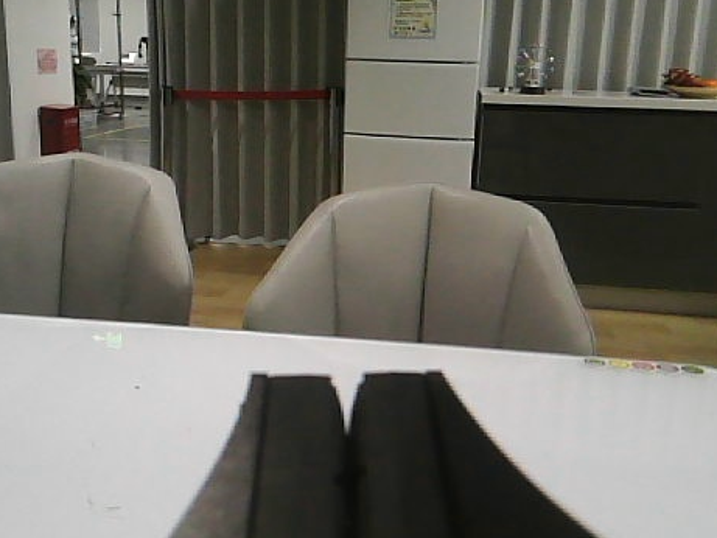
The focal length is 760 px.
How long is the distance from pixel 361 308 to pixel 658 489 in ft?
1.788

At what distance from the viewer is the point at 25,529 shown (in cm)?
57.8

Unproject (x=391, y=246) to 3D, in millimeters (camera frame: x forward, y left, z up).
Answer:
(1156, -49, 34)

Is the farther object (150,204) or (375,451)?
(150,204)

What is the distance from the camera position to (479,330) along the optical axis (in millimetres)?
1108

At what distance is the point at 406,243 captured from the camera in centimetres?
115.8

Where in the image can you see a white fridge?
(416, 22)

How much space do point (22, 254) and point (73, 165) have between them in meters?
0.173

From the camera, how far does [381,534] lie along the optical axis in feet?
0.278

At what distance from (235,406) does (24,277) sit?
0.694 m

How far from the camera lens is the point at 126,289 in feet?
4.122

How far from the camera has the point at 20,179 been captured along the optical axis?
128.1cm

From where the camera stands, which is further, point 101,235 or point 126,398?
point 101,235

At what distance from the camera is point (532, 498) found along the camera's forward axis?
0.287 ft

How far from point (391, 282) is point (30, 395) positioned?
0.545 metres

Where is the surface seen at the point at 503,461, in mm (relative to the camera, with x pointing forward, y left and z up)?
(94, -17, -23)

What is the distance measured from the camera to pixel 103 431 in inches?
28.31

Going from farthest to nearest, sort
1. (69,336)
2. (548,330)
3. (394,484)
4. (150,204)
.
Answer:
(150,204)
(548,330)
(69,336)
(394,484)
